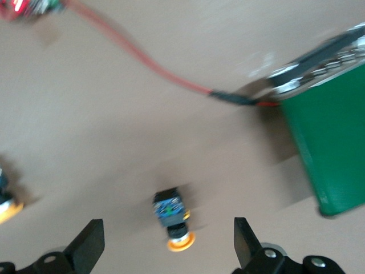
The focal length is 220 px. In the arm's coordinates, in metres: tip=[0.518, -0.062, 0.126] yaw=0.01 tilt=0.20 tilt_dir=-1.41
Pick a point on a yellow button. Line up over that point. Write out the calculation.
Yellow button: pixel (173, 219)
Going straight down, the gripper lands at: (173, 157)
Gap right in the image ≈ -0.002 m
Gap up in the image ≈ -0.075 m
Image right, in the arm's axes = (cos(yaw), sin(yaw)) = (cos(0.01), sin(0.01)) = (1.000, 0.010)
Image up, in the arm's axes = (-sin(yaw), cos(yaw)) = (-0.010, 1.000)
Move = gap right × image right + gap up × image up = -0.002 × (1.000, 0.010) + (-0.075) × (-0.010, 1.000) = (-0.001, -0.075) m
New position = tip + move = (0.518, -0.062) + (-0.001, -0.075) = (0.517, -0.137) m
Distance to move = √((-0.001)² + (-0.075)²) = 0.075 m
Lined up before moving (within 0.02 m)? 0.075 ≥ 0.02, so no
